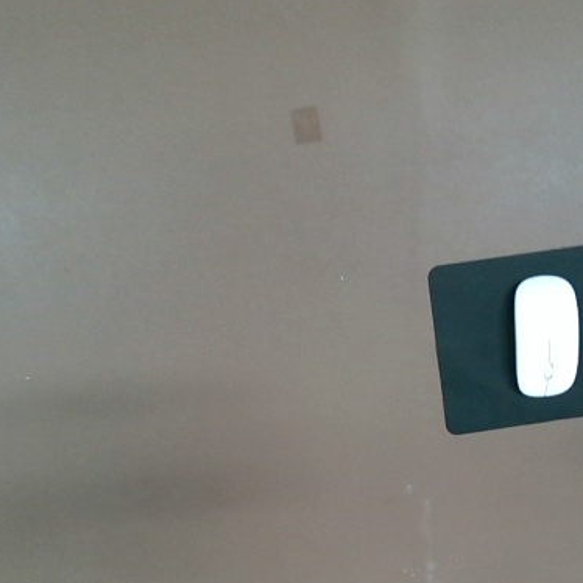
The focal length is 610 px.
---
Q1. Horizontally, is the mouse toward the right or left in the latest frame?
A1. right

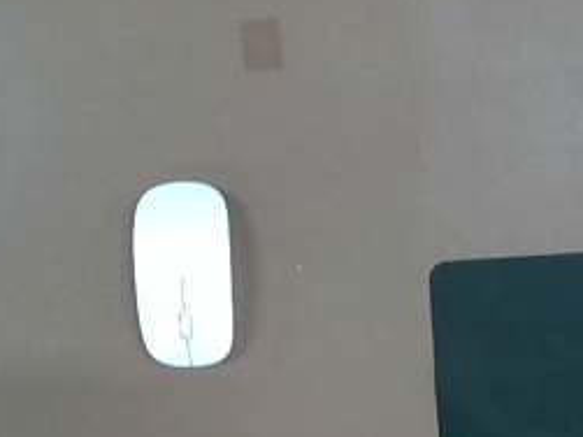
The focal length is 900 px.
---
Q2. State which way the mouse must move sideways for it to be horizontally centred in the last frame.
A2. right

